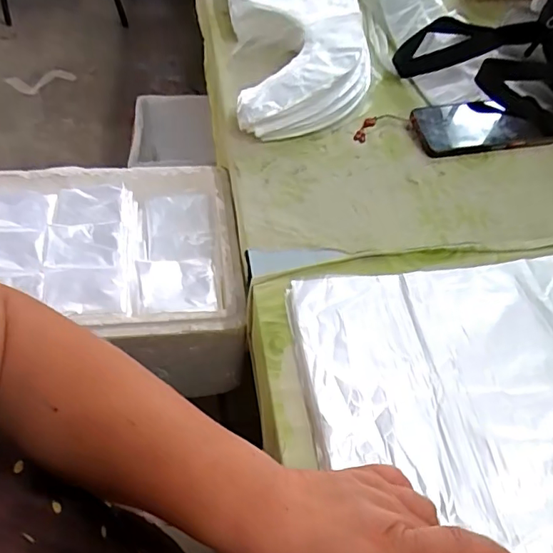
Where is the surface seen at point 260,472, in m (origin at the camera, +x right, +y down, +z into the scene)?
(-0.011, 0.119, 0.287)

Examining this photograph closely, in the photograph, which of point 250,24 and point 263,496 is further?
point 250,24

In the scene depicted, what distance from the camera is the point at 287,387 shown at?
15.92 inches

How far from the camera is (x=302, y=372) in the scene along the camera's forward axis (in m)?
0.41

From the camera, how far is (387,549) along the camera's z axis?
26.0 cm

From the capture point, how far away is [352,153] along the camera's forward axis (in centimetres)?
62.5

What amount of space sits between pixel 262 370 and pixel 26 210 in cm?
38.0

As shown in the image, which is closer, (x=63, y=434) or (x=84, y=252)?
(x=63, y=434)

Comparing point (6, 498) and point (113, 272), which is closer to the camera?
point (6, 498)

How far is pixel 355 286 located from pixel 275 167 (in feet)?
0.67

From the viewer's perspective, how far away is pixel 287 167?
0.60 metres

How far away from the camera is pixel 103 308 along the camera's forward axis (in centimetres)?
50.7

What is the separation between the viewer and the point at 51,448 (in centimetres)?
27.9

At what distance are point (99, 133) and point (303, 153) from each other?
4.375 ft

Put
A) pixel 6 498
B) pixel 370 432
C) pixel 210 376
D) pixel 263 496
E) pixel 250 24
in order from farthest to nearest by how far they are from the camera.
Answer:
pixel 250 24
pixel 210 376
pixel 370 432
pixel 263 496
pixel 6 498

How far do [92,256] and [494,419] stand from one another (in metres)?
0.43

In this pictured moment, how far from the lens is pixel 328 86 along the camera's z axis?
638mm

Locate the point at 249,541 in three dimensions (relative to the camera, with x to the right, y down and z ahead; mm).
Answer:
(-16, 151, 265)

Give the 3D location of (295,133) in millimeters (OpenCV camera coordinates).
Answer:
(20, -170, 631)

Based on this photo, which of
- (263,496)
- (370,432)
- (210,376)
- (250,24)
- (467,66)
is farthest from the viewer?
(250,24)

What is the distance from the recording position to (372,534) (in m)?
0.27

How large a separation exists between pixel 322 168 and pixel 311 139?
0.06m

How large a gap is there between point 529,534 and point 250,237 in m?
0.35
